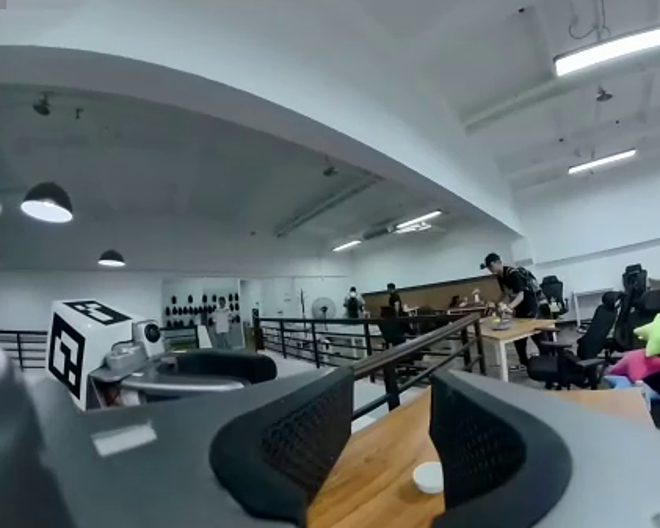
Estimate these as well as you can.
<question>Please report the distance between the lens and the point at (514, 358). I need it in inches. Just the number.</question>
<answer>113.5</answer>
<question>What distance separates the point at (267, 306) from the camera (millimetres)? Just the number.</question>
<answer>6314</answer>
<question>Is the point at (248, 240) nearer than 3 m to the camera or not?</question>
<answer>No</answer>
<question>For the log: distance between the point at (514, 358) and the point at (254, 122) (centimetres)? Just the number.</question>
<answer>433.3</answer>
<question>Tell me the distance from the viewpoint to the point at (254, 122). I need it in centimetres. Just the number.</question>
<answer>106.0</answer>
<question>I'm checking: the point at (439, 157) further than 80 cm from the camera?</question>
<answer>Yes</answer>
